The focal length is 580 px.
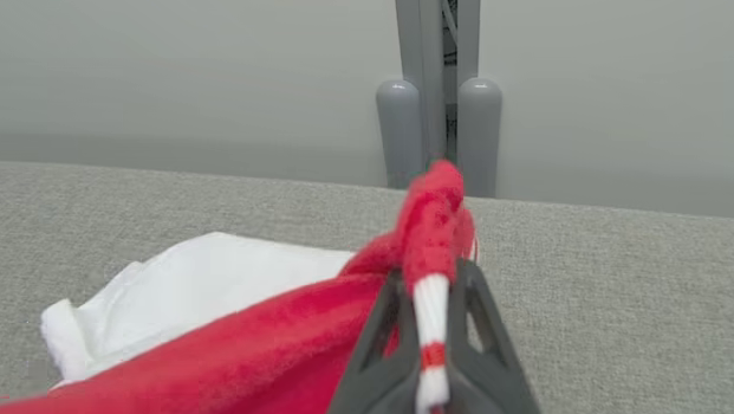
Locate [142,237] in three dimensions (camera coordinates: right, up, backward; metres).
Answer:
(-0.091, -0.012, -0.245)

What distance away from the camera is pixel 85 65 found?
0.50 metres

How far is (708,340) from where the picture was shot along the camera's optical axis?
17.7cm

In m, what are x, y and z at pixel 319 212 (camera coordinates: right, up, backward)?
(-0.020, -0.002, -0.245)

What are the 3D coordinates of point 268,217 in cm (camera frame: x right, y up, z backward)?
(-4.0, -0.4, -24.6)

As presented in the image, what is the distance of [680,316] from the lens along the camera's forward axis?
0.18 meters

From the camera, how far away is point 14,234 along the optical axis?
0.26 meters

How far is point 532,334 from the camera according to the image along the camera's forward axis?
0.615 feet

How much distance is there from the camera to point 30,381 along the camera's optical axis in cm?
20.0

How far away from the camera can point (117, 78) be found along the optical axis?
19.87 inches

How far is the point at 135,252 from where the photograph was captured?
239mm

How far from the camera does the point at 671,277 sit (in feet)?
0.65
